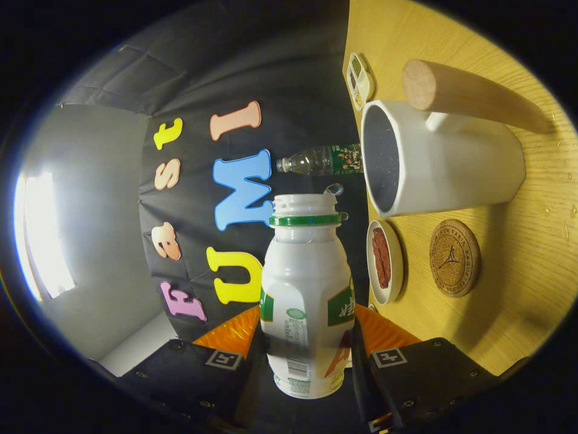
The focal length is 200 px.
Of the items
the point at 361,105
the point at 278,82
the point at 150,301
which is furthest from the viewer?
the point at 150,301

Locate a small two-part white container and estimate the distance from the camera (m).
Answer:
(359, 81), 0.325 m

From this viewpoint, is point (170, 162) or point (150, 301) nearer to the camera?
point (170, 162)

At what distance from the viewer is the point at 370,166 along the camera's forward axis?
0.12m

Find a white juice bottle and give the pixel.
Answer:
(308, 289)

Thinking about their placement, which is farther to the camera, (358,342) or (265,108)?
(265,108)

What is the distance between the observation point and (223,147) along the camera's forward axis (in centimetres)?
83.4

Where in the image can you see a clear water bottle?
(323,160)

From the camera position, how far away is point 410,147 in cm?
6.4

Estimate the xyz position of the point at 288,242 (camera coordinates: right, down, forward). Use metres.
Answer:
(-0.001, 0.014, 0.096)

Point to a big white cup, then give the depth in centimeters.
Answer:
(450, 168), 6.2 centimeters

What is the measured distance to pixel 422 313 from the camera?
19.0cm

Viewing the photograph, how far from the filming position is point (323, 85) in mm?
681

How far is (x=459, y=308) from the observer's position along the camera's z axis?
10.7 cm

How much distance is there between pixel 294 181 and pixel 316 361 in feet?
2.44

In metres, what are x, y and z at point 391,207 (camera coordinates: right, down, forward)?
(0.048, -0.005, 0.084)

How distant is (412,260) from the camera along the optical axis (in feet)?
0.80

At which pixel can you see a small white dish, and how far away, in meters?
(384, 262), 0.337 meters

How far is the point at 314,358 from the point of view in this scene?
8.5 centimetres

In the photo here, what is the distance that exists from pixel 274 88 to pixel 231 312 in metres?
1.28

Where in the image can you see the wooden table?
(522, 289)

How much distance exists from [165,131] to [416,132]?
1.26 meters

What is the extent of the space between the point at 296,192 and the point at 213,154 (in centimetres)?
45.8
